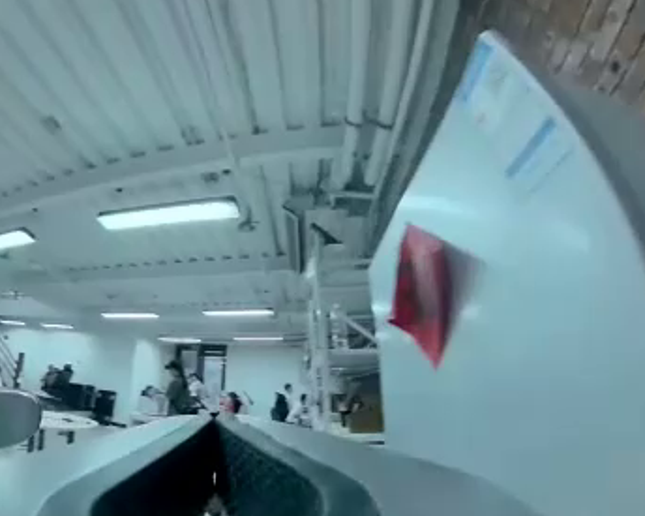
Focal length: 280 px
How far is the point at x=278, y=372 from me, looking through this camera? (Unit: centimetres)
507 cm
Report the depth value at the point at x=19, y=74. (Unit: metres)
0.89 m
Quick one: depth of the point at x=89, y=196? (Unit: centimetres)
197 cm
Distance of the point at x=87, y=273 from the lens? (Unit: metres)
3.16 m
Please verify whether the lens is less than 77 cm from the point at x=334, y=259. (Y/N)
N
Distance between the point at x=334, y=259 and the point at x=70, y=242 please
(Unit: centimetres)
316 cm
